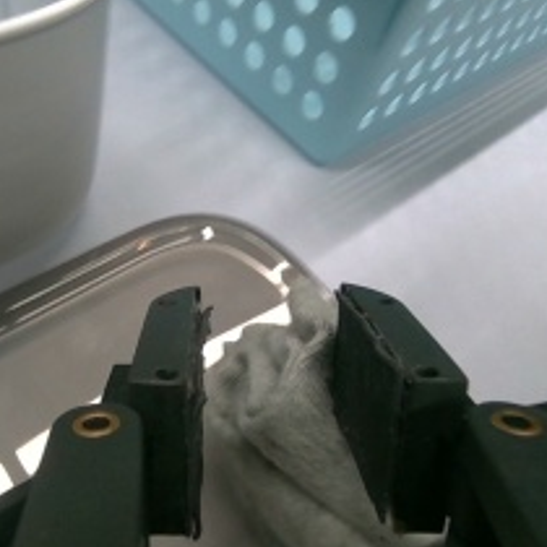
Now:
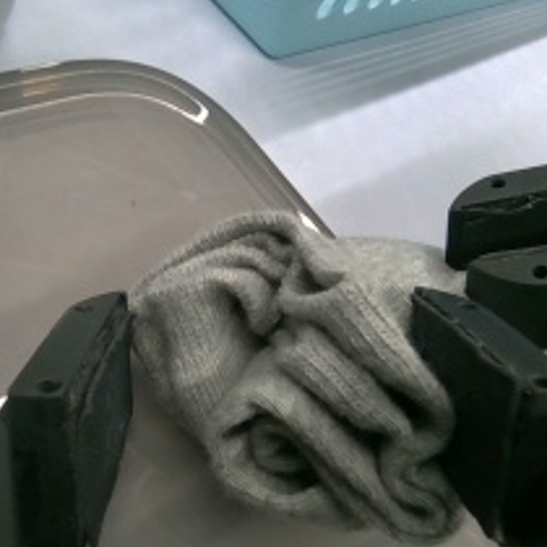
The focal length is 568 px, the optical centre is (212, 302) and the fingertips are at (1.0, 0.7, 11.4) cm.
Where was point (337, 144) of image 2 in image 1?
[388, 246]
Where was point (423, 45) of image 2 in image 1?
[470, 113]
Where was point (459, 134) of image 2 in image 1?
[514, 205]
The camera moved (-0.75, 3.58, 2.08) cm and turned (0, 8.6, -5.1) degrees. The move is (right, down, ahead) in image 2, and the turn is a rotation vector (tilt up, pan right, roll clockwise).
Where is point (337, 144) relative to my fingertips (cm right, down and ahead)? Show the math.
Same point in image 1: (388, 246)
Lens distortion: small
With the camera's turn undone = (388, 246) rotated by (0, -8.6, 5.1) degrees = (302, 260)
Disparity in y = 260 - 144 = 116 px
Pixels from centre = 260 - 302 = -42 px
Depth = (focal length * move down - pixels from centre * move ahead) / disparity = (568 * 3.58 - (-42) * 2.08) / 116 = (2033.44 - (-87.36)) / 116 = 2120.8 / 116 = 18.3 cm
Right of the camera = (x - centre x) * depth / focal length = (337 - 212) * 18.3 / 568 = 4.0 cm
Down from the camera = (y - centre y) * depth / focal length = (144 - 302) * 18.3 / 568 = -5.1 cm
From the fingertips = (right, down, depth) - fingertips = (4.0, -5.1, 18.3) - (1.0, 0.7, 11.4) = (3.0, -5.8, 6.9) cm
Would the fingertips close on that exact spot? no
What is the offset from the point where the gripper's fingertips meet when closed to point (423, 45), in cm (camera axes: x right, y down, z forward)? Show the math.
Same point in image 1: (470, 113)
Lens distortion: small
With the camera's turn undone = (470, 113) rotated by (0, -8.6, 5.1) degrees = (388, 142)
Disparity in y = 142 - 45 = 97 px
Pixels from centre = 142 - 302 = -160 px
Depth = (focal length * move down - pixels from centre * move ahead) / disparity = (568 * 3.58 - (-160) * 2.08) / 97 = (2033.44 - (-332.8)) / 97 = 2366.24 / 97 = 24.4 cm
Right of the camera = (x - centre x) * depth / focal length = (423 - 212) * 24.4 / 568 = 9.1 cm
Down from the camera = (y - centre y) * depth / focal length = (45 - 302) * 24.4 / 568 = -11.0 cm
From the fingertips = (right, down, depth) - fingertips = (9.1, -11.0, 24.4) - (1.0, 0.7, 11.4) = (8.1, -11.7, 13.0) cm
Would the fingertips close on that exact spot? no
